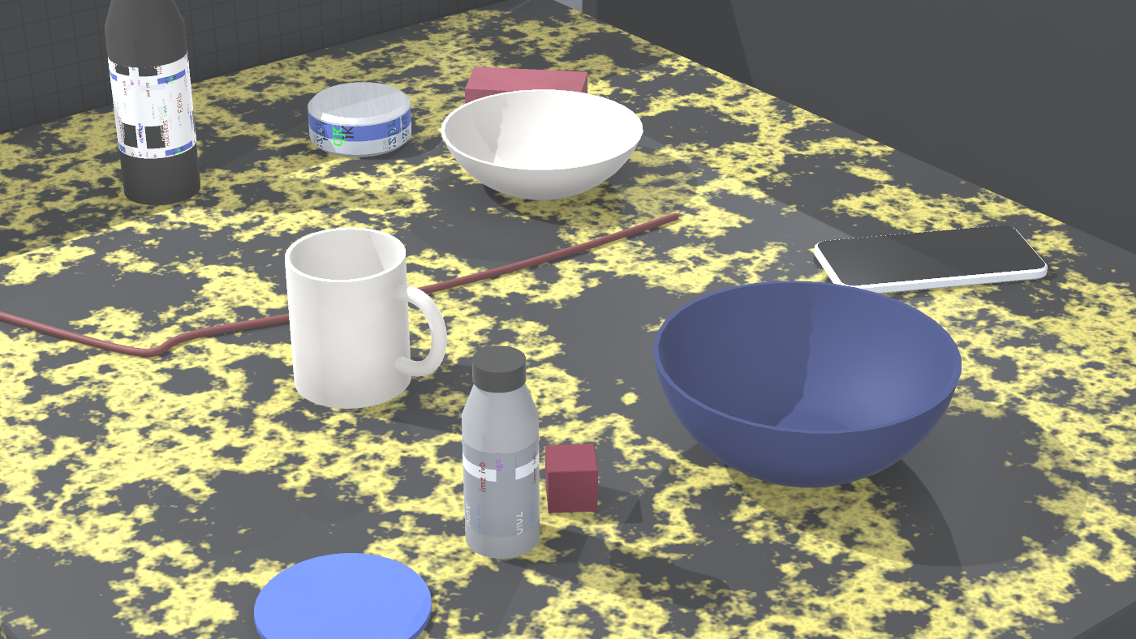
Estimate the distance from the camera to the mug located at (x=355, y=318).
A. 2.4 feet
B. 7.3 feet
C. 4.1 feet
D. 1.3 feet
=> C
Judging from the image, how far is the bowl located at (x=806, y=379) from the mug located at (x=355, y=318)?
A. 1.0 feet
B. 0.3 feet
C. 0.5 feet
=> A
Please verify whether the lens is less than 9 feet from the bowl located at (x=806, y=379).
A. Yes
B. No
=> A
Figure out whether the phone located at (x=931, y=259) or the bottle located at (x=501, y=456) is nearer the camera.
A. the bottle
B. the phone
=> A
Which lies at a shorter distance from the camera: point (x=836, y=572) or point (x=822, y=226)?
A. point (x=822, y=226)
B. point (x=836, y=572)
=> B
